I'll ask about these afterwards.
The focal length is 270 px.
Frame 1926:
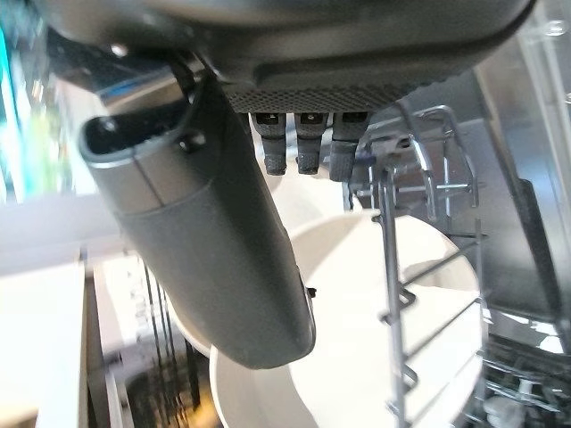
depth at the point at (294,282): 7.5 cm.
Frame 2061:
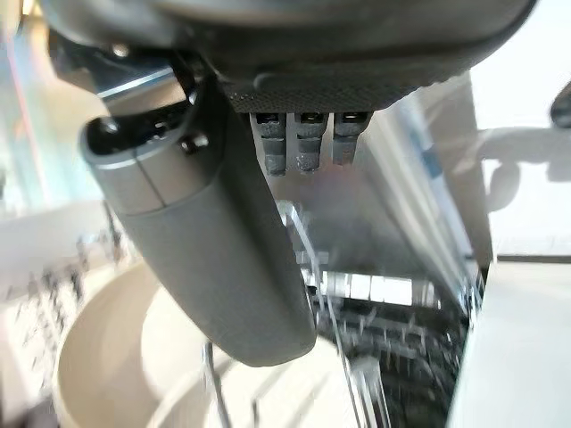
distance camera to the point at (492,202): 65.8 cm.
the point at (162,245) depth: 5.1 cm.
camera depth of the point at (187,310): 6.3 cm.
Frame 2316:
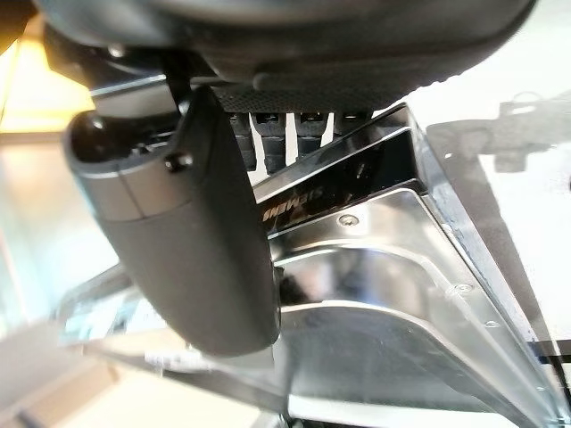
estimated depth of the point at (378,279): 9.5 cm.
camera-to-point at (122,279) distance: 22.3 cm.
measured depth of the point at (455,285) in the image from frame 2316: 10.4 cm.
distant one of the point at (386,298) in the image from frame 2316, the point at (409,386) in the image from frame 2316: The point at (409,386) in the image from frame 2316.
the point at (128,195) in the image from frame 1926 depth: 4.8 cm.
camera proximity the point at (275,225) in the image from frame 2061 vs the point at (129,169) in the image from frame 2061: The point at (129,169) in the image from frame 2061.
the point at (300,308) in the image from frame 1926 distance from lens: 7.8 cm.
